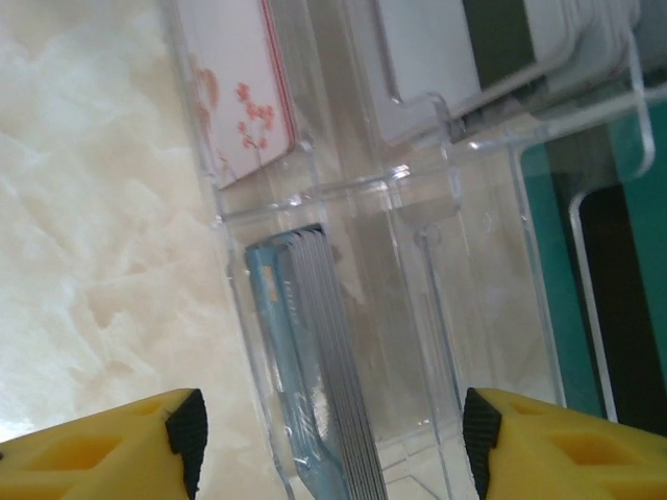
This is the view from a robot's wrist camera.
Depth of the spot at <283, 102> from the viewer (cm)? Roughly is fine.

10

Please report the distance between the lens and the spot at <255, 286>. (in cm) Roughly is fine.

14

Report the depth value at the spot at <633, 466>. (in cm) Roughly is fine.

6

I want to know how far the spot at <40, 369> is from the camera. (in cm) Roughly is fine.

14

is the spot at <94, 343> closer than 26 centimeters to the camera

Yes

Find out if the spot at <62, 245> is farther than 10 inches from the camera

No

